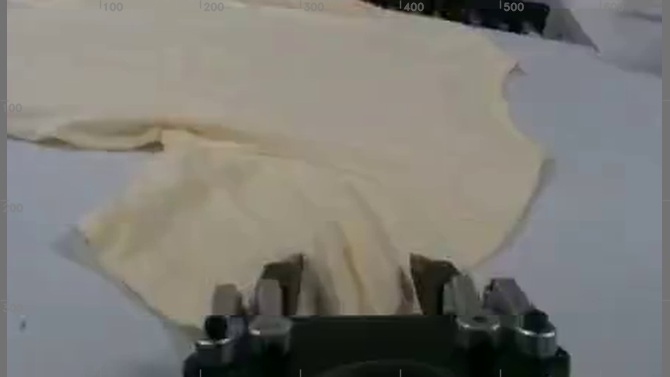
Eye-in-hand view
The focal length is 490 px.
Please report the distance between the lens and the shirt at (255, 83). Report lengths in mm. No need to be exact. 370 millimetres
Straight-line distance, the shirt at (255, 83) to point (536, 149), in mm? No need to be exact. 209 millimetres
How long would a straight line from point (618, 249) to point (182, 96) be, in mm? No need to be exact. 286 millimetres
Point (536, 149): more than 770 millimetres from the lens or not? no
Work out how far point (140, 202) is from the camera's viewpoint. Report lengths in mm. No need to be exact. 242 millimetres
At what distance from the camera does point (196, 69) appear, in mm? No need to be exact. 378 millimetres
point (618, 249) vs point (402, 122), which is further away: point (402, 122)
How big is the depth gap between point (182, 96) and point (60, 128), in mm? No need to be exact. 50 millimetres
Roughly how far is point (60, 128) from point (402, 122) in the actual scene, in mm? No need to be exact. 216 millimetres
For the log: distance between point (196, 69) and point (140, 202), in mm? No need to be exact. 169 millimetres
